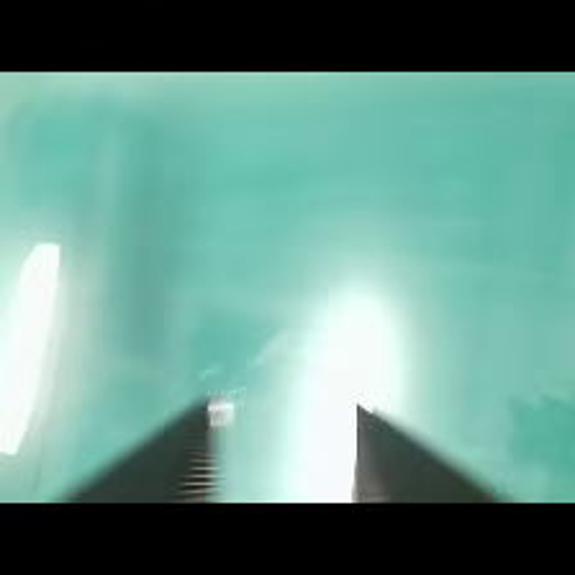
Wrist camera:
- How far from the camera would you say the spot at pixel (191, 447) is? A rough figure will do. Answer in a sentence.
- The range from the camera to the spot at pixel (191, 447) is 0.13 meters.
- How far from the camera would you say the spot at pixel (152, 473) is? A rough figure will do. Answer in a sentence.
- The range from the camera to the spot at pixel (152, 473) is 0.11 meters.
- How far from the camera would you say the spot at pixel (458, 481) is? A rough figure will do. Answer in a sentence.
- The range from the camera to the spot at pixel (458, 481) is 0.11 meters.
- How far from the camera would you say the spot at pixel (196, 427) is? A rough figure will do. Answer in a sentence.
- The range from the camera to the spot at pixel (196, 427) is 0.14 meters.
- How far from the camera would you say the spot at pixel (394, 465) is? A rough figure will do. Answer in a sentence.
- The range from the camera to the spot at pixel (394, 465) is 0.12 meters.
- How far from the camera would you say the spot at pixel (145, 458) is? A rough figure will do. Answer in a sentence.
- The range from the camera to the spot at pixel (145, 458) is 0.12 meters.
